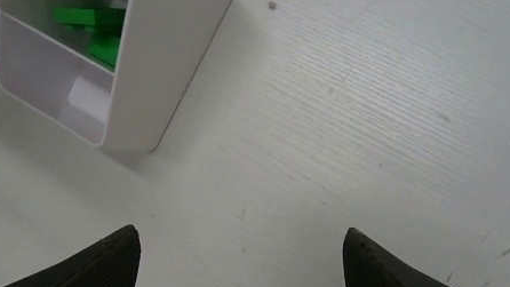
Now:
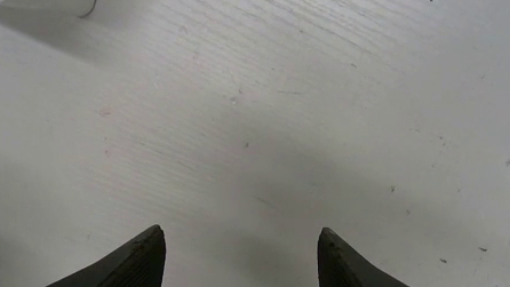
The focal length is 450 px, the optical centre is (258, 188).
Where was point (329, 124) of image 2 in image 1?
[304, 242]
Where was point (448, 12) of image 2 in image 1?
[393, 173]
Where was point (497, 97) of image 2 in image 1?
[430, 238]
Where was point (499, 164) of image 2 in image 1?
out of view
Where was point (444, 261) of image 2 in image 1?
out of view
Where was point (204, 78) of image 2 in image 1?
[220, 200]
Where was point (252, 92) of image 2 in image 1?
[252, 213]
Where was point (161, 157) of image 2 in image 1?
[184, 250]
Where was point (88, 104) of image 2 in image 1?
[142, 208]
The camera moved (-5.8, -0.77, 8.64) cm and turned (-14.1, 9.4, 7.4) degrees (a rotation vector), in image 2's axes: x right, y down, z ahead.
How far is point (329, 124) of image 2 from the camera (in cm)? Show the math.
Match in image 1: (304, 242)
Lens distortion: small
With the camera's turn undone = (304, 242) rotated by (14.1, -9.4, -7.4) degrees = (229, 129)
Shift in x = 229 - 329 = -100 px
Pixels from centre = 229 - 258 = -29 px
Depth = (focal length * move right - pixels from centre * move ahead) / shift = (450 * (-5.8) - (-29) * 8.64) / (-100) = (-2610 - (-250.56)) / (-100) = -2359.44 / (-100) = 23.6 cm
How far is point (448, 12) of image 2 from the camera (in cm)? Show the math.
Match in image 1: (393, 173)
Lens distortion: small
With the camera's turn undone = (393, 173) rotated by (14.1, -9.4, -7.4) degrees = (309, 49)
Shift in x = 309 - 448 = -139 px
Pixels from centre = 309 - 258 = 51 px
Depth = (focal length * move right - pixels from centre * move ahead) / shift = (450 * (-5.8) - 51 * 8.64) / (-139) = (-2610 - 440.64) / (-139) = -3050.64 / (-139) = 21.9 cm
